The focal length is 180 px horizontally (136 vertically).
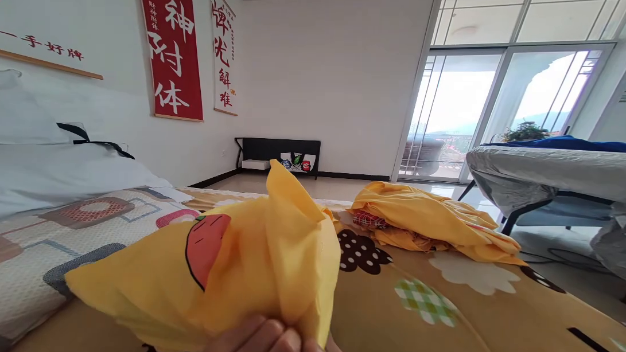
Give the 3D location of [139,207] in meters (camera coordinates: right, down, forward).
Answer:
(-0.526, 0.128, 0.497)

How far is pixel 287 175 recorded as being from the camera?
229 millimetres

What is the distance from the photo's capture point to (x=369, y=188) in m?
0.815

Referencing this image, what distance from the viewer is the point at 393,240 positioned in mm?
612

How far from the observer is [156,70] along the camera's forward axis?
3.527 feet

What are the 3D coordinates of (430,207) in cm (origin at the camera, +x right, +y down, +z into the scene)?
(32.7, 11.6, 55.0)

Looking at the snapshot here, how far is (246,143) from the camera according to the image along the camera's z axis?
2.487m

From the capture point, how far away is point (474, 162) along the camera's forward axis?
1411 mm

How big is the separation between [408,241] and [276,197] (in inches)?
22.09

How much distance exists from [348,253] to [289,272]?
45.6 centimetres

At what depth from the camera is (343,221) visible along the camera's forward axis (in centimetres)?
76.5

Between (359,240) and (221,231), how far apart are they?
21.78 inches

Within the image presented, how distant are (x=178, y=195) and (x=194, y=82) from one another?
1.430 metres

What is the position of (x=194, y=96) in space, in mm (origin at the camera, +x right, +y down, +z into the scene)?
(-1073, -952, 1452)

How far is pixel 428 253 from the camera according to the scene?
0.599 metres

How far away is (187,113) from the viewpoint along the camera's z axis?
1.436m
